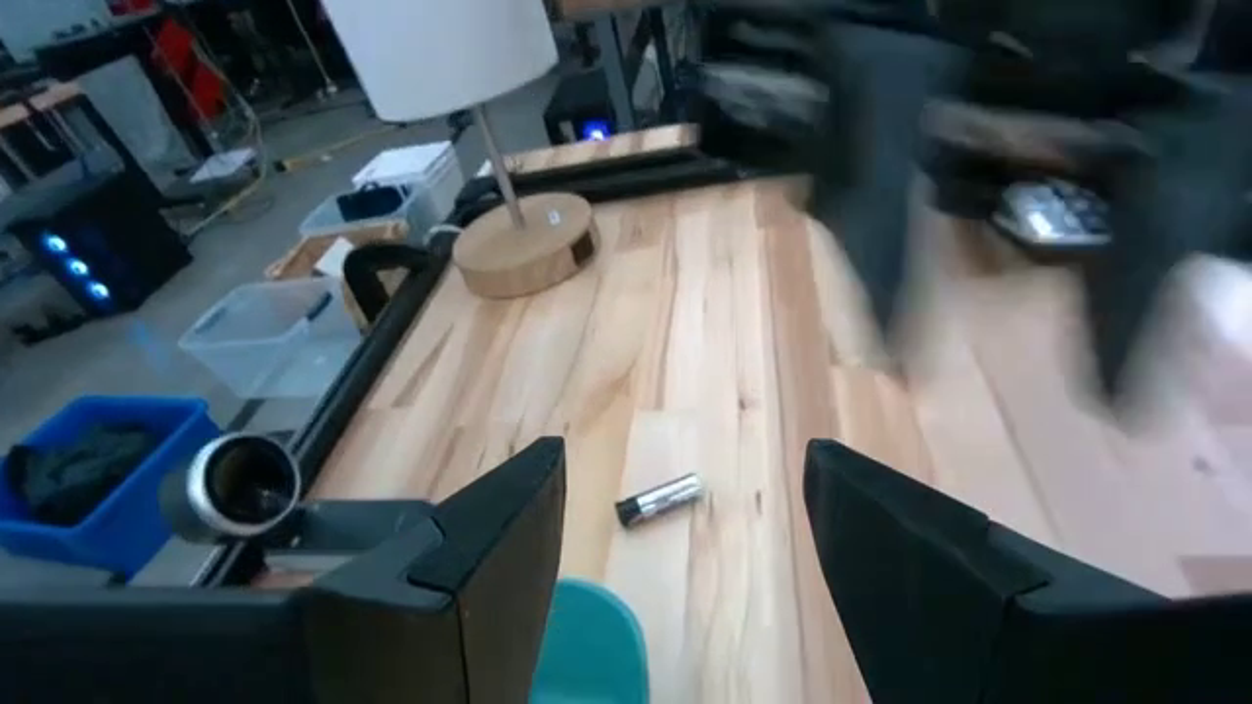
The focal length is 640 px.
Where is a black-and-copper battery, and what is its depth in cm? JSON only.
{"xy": [675, 491], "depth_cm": 36.0}
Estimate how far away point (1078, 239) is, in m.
0.429
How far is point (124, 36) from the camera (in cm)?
353.0
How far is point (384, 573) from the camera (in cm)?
6.1
